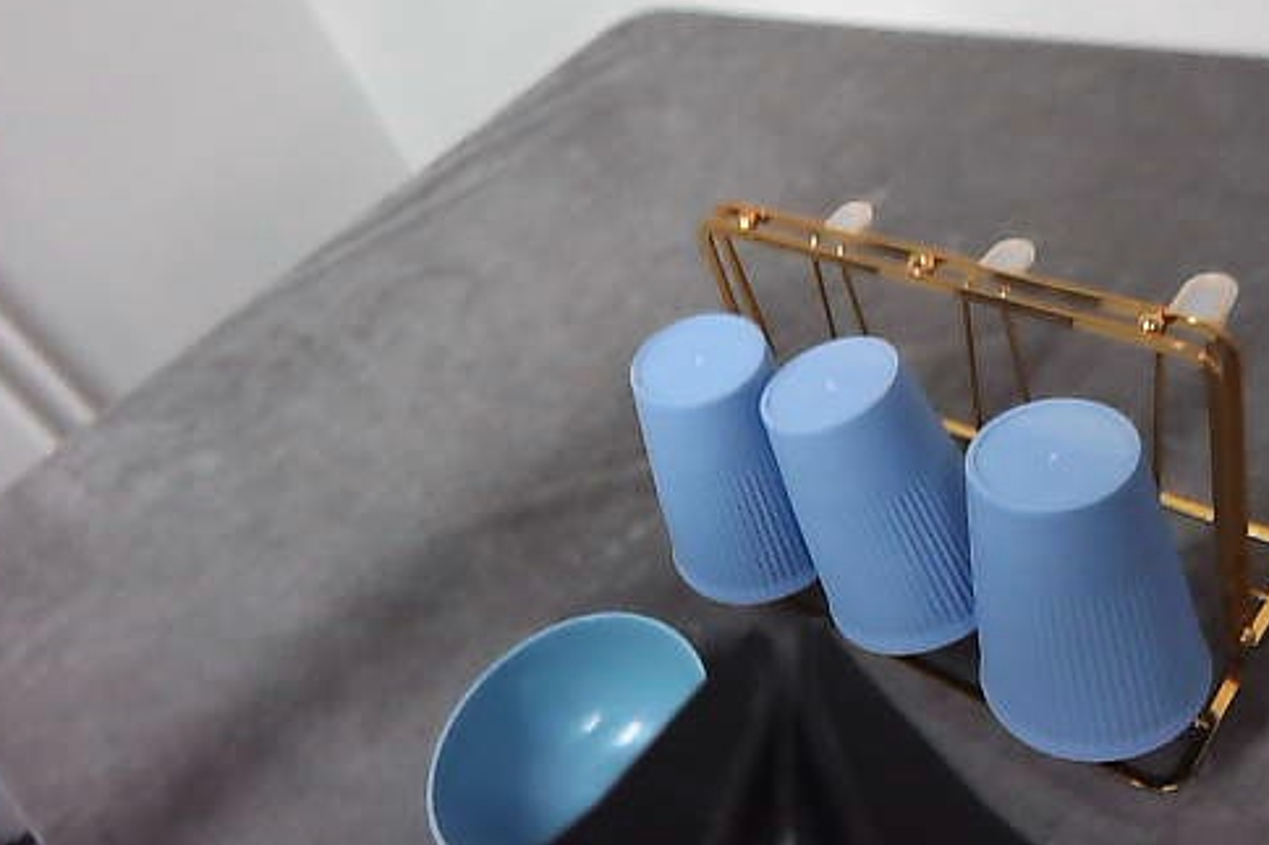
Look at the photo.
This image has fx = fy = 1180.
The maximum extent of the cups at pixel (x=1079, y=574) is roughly 125 millimeters.
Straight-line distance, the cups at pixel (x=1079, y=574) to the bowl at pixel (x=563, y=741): 257 millimeters.
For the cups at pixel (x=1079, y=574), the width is 69 millimeters.
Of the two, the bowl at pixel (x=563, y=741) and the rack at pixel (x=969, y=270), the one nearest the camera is the rack.
